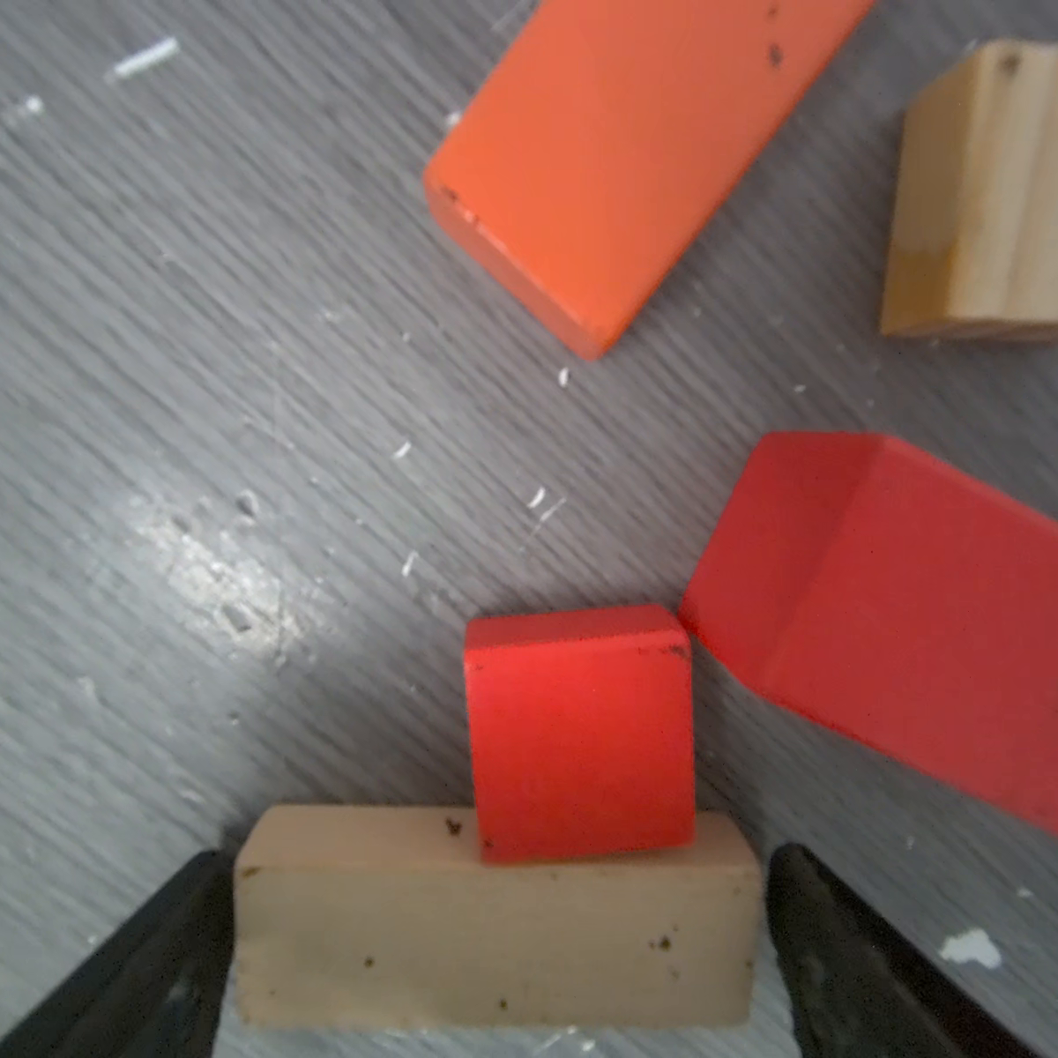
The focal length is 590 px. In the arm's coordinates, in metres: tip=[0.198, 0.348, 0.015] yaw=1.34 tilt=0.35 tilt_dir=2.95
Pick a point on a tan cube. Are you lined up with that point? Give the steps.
Tan cube: at (1053, 141)
Where the gripper would land: (516, 869)
Gap right in the picture ≈ 0.064 m
Gap up in the picture ≈ 0.095 m
Picture right, in the arm's axes = (cos(yaw), sin(yaw)) = (cos(1.34), sin(1.34)) = (0.229, 0.973)
Picture up, in the arm's axes = (-sin(yaw), cos(yaw)) = (-0.973, 0.229)
Move = gap right × picture right + gap up × picture up = 0.064 × (0.229, 0.973) + 0.095 × (-0.973, 0.229) = (-0.078, 0.084) m
Target = tip + move = (0.198, 0.348) + (-0.078, 0.084) = (0.120, 0.432) m
Length of the move = √((-0.078)² + 0.084²) = 0.115 m
Lined up (within 0.02 m)? 0.115 ≥ 0.02, so no
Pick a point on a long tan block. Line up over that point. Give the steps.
Long tan block: at (388, 935)
Where the gripper would land: (516, 869)
Gap right in the picture ≈ -0.017 m
Gap up in the picture ≈ 0.000 m
Picture right, in the arm's axes = (cos(yaw), sin(yaw)) = (cos(1.34), sin(1.34)) = (0.229, 0.973)
Picture up, in the arm's axes = (-sin(yaw), cos(yaw)) = (-0.973, 0.229)
Move = gap right × picture right + gap up × picture up = -0.017 × (0.229, 0.973) + 0.000 × (-0.973, 0.229) = (-0.004, -0.017) m
Target = tip + move = (0.198, 0.348) + (-0.004, -0.017) = (0.194, 0.331) m
Length of the move = √((-0.004)² + (-0.017)²) = 0.017 m
Lined up to begin with (within 0.02 m)? 0.017 < 0.02, so yes
